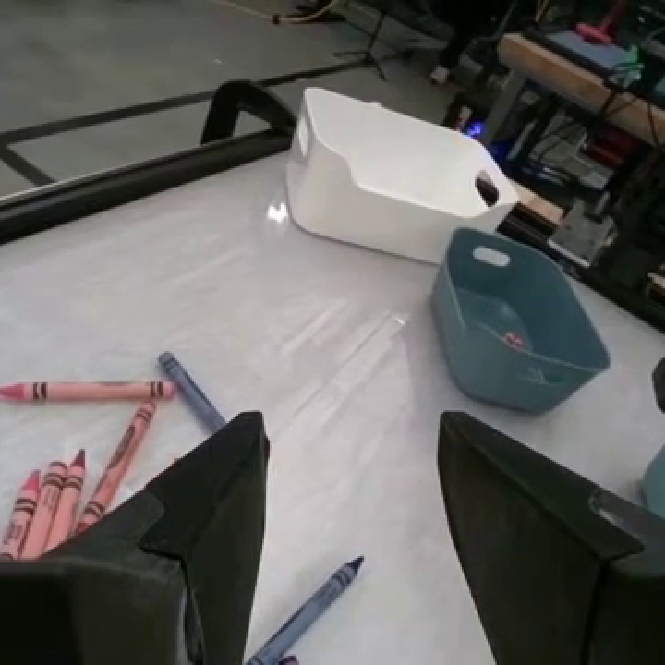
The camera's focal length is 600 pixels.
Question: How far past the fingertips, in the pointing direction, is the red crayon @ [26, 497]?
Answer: Roughly 4.8 inches.

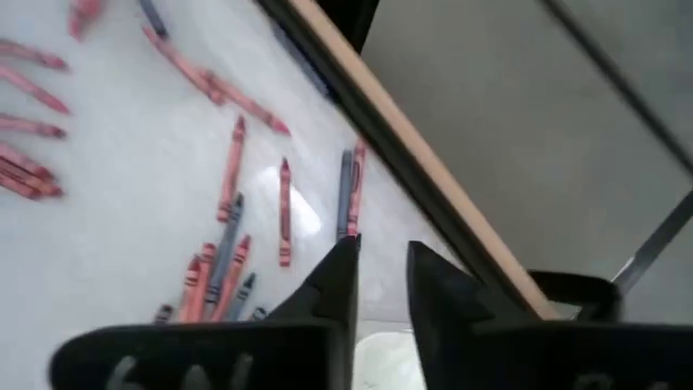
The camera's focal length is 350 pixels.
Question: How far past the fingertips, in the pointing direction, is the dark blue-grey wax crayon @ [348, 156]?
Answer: Roughly 8.1 inches.

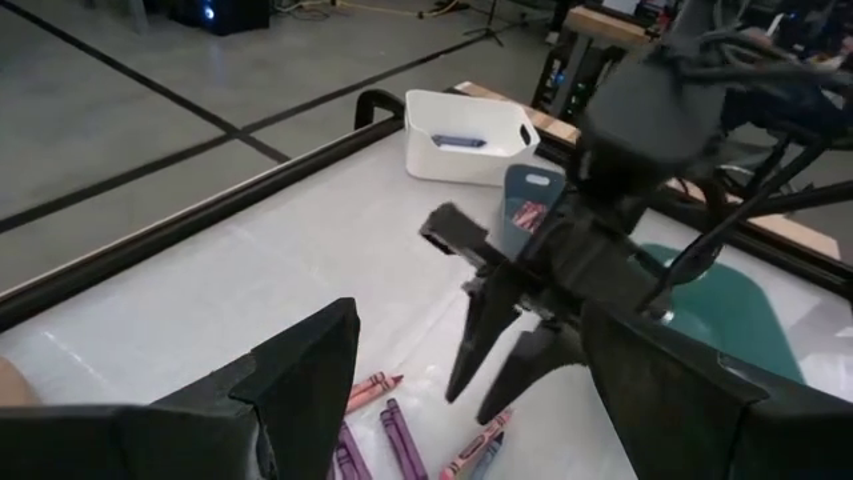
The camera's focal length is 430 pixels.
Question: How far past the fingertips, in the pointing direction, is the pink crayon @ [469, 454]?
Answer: Roughly 7.1 inches.

